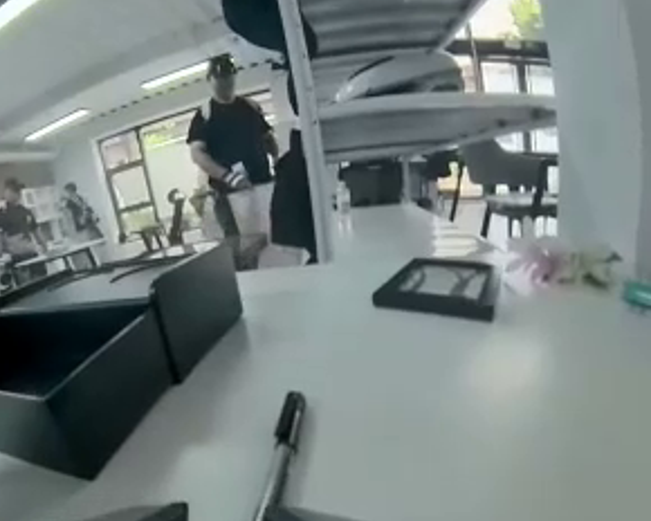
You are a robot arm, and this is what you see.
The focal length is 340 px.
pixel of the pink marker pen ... not visible
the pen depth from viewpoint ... 126 millimeters
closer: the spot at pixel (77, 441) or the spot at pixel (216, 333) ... the spot at pixel (77, 441)
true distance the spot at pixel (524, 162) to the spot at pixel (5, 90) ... 4968 millimeters
